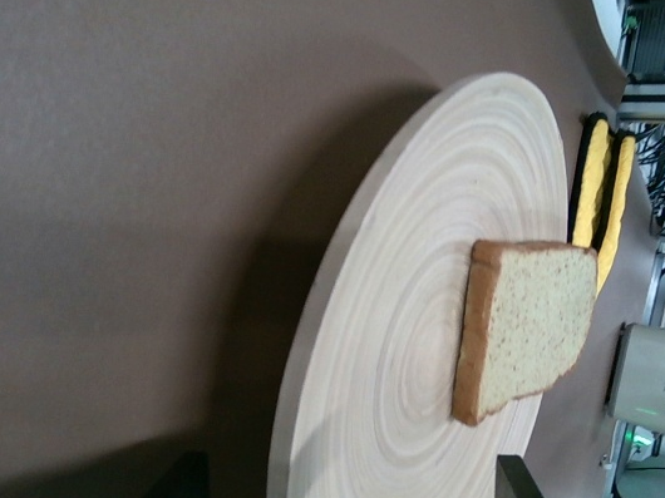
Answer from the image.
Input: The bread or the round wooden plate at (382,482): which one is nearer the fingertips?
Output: The round wooden plate
